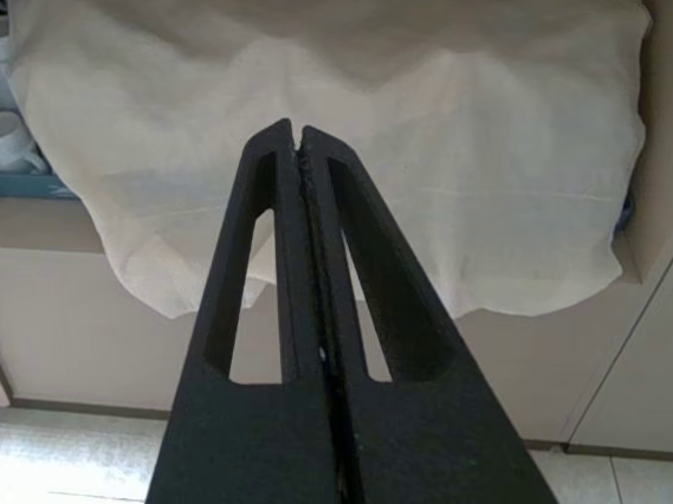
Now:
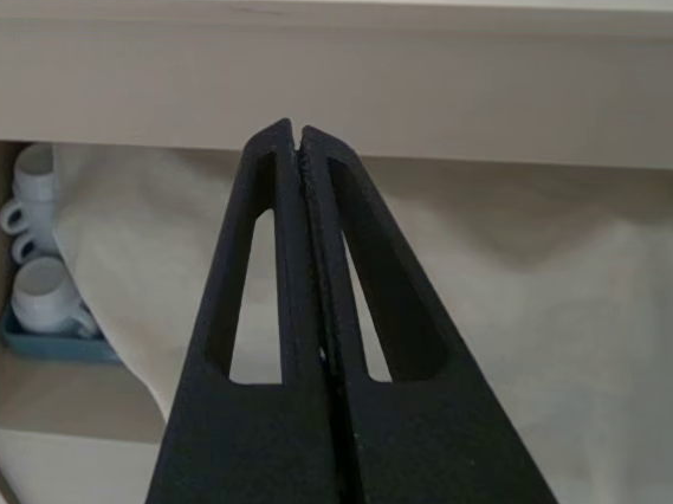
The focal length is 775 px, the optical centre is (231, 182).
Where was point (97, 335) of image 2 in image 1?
[47, 172]
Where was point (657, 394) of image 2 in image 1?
[481, 196]
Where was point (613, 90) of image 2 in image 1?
out of view
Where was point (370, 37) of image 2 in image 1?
out of view
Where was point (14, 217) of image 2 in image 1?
out of view
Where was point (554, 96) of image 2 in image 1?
out of view
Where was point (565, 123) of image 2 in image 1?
out of view
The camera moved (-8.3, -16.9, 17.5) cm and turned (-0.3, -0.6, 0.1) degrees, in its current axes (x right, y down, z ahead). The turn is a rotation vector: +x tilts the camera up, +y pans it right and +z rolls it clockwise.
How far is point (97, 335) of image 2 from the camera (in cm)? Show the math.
Match in image 1: (47, 172)
Lens distortion: small
Without the rotation = (47, 172) rotated by (0.3, 0.6, -0.1) degrees = (56, 168)
Shift in y = 168 - 335 = -167 px
Pixels from centre = 168 - 182 = -14 px
Depth = (focal length × move down - pixels from centre × move ahead) / shift = (775 × (-16.9) - (-14) × 17.5) / (-167) = (-13097.5 - (-245)) / (-167) = -12852.5 / (-167) = 77.0 cm
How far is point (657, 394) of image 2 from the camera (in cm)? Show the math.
Match in image 1: (481, 196)
Lens distortion: small
Without the rotation = (481, 196) rotated by (0.3, 0.6, -0.1) degrees = (490, 192)
Shift in y = 192 - 394 = -202 px
Pixels from centre = 192 - 182 = 10 px
Depth = (focal length × move down - pixels from centre × move ahead) / shift = (775 × (-16.9) - 10 × 17.5) / (-202) = (-13097.5 - 175) / (-202) = -13272.5 / (-202) = 65.7 cm
